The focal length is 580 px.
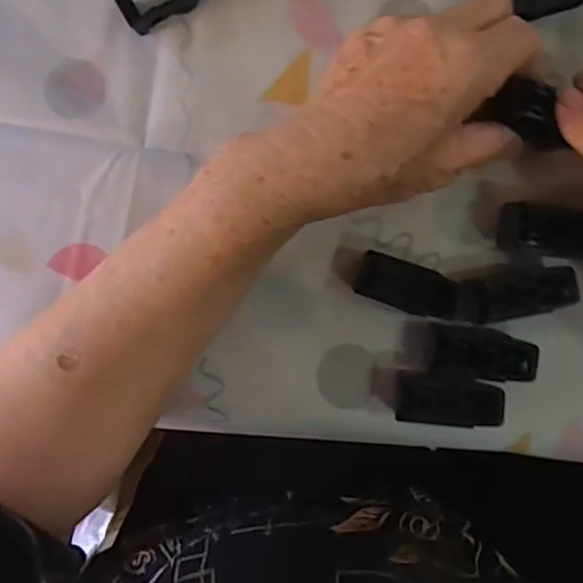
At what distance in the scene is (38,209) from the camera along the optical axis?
0.296 m

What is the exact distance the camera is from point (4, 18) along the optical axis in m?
0.293

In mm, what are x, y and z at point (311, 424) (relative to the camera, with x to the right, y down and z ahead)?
(10, 67, 295)

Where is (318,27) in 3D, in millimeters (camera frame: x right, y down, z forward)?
(14, -136, 288)

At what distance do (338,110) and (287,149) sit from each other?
0.027 m

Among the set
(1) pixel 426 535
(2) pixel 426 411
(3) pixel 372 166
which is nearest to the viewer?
(3) pixel 372 166

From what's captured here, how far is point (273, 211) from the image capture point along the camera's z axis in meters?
0.229

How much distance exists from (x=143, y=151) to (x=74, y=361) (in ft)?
0.384

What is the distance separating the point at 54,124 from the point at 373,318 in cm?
19.3

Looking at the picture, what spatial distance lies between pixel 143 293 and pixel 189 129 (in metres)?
0.101

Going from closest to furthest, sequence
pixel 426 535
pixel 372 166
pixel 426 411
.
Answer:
1. pixel 372 166
2. pixel 426 411
3. pixel 426 535

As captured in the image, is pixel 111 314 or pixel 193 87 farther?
pixel 193 87

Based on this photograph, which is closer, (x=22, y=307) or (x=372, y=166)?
(x=372, y=166)

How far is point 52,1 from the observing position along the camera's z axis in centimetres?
29.3

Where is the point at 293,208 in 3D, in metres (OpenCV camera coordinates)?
(0.001, -0.034, 0.231)

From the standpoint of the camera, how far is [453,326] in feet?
0.910

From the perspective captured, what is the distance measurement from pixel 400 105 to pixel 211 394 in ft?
0.560

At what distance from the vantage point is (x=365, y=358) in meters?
0.296

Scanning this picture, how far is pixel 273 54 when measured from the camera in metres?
0.290

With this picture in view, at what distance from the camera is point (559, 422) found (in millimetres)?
295

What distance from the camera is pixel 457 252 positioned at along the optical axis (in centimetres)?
29.1

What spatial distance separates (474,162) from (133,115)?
0.567ft
